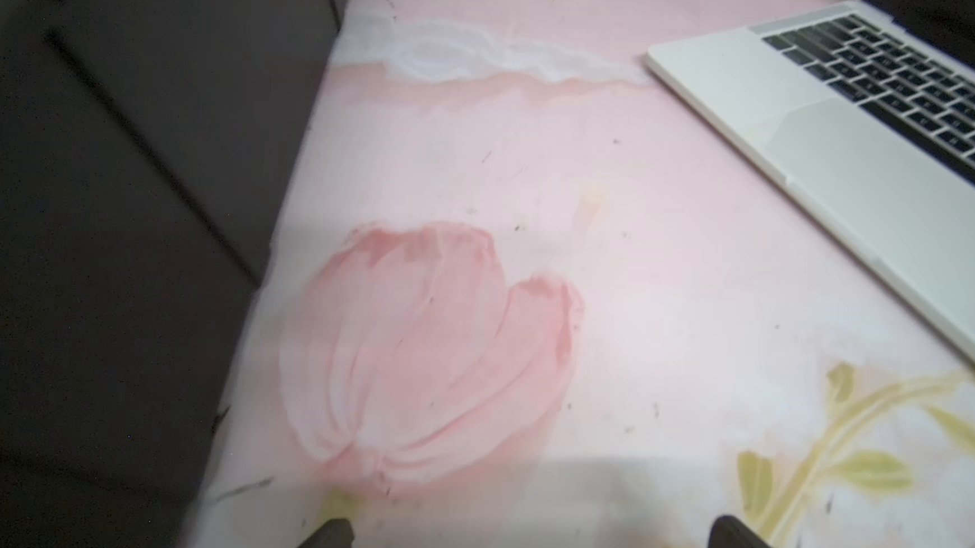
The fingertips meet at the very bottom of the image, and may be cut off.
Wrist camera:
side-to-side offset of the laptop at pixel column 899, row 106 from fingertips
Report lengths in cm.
The lateral shift required before the jaws line up with the laptop at pixel column 899, row 106 is 23.3 cm to the right.

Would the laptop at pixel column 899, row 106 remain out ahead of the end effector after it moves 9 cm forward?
Yes

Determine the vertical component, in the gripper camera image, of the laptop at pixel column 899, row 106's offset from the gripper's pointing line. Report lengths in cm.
Aligning the fingers with the laptop at pixel column 899, row 106, as seen in the wrist camera, takes a vertical move of 9.6 cm up.

